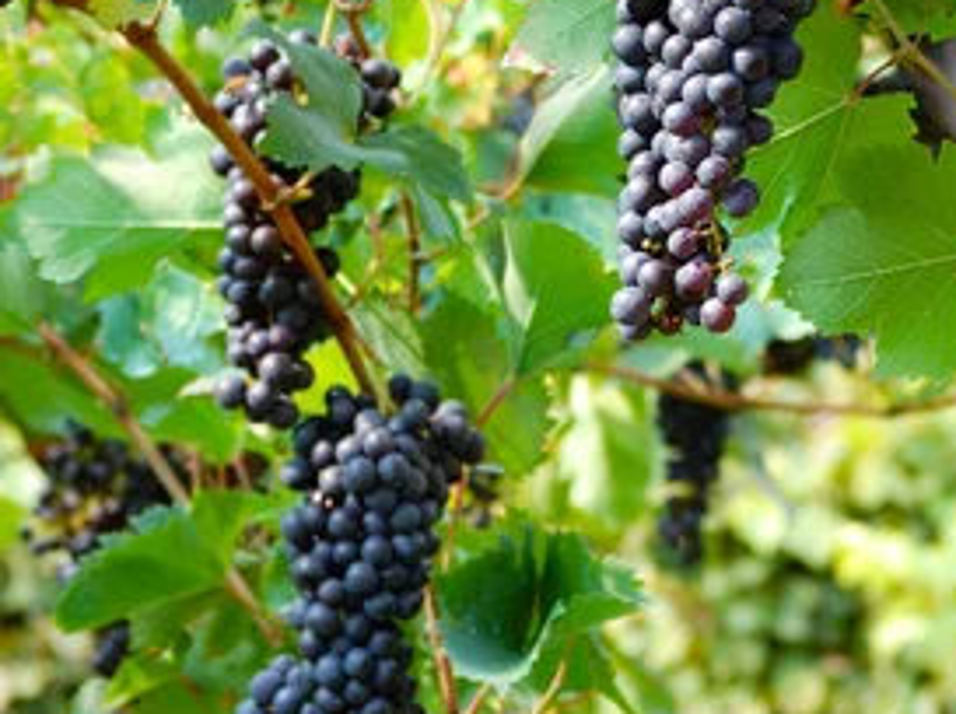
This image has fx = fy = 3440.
Q1. What's the depth to the ripe grape @ <723, 1>?
A1. 1014 millimetres.

Q2. So how far away from us is the grape leaf @ <908, 264> in this picture?
A2. 1140 millimetres.

